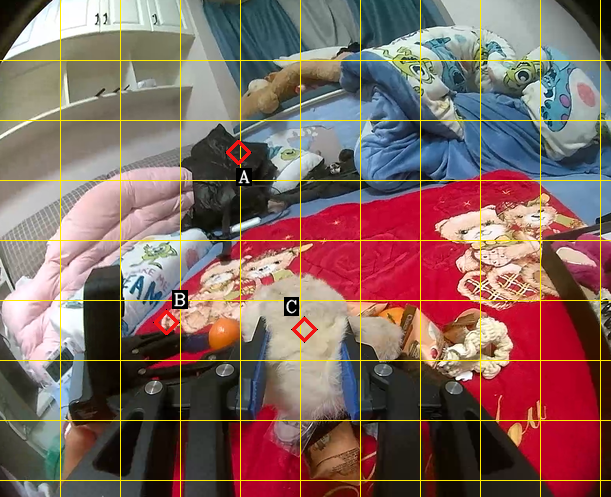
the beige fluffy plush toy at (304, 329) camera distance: 97 mm
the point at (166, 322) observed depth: 420 mm
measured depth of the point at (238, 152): 1202 mm
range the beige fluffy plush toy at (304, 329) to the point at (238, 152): 1289 mm
